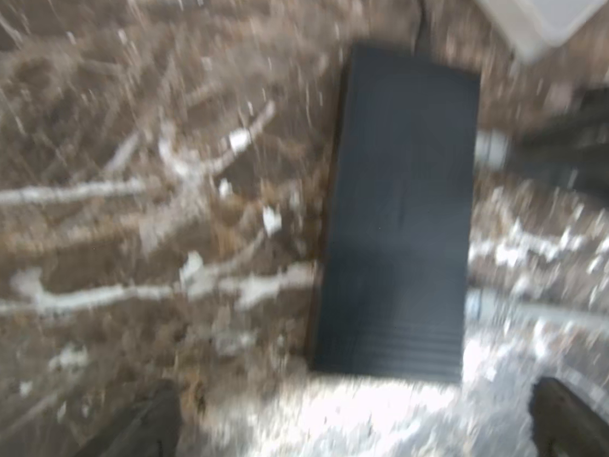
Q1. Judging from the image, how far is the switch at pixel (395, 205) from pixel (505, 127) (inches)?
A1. It's about 3.9 inches.

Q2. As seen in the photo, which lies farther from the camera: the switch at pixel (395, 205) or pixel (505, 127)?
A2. Pixel (505, 127) is further.

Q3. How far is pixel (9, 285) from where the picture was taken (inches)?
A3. Roughly 6.5 inches.

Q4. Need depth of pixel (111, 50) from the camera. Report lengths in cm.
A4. It's roughly 17.5 centimeters from the lens.

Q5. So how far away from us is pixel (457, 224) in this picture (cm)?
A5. I'd estimate 16.1 centimeters.

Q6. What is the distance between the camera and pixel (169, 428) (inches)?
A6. It's roughly 4.0 inches from the lens.

